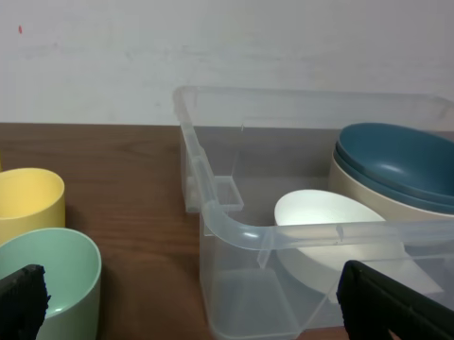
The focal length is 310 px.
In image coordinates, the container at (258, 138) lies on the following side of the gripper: right.
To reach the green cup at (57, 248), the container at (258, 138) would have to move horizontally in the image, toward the left.
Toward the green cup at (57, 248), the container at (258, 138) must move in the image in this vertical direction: down.
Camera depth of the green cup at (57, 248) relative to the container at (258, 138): closer.
